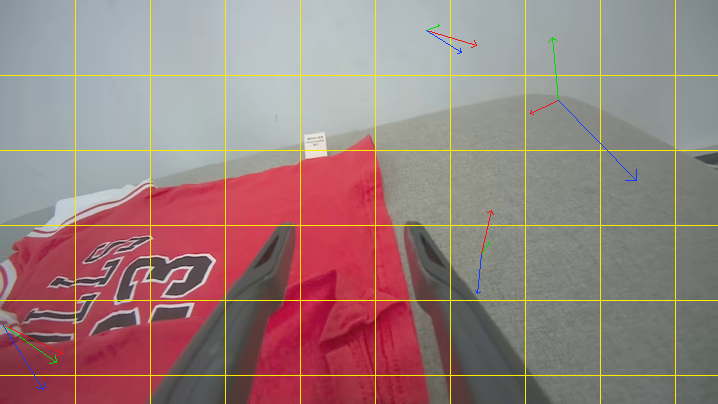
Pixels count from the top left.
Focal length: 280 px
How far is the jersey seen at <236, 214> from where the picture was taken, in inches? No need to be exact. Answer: ~10 inches
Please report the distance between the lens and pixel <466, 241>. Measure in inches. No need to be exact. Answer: ~7 inches
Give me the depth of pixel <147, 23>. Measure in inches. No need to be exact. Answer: ~17 inches
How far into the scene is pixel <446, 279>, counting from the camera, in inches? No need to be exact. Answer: ~3 inches
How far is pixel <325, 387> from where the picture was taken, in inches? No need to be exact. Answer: ~5 inches
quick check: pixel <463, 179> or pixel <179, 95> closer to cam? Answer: Pixel <463, 179>
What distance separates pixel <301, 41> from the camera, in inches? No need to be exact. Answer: ~18 inches
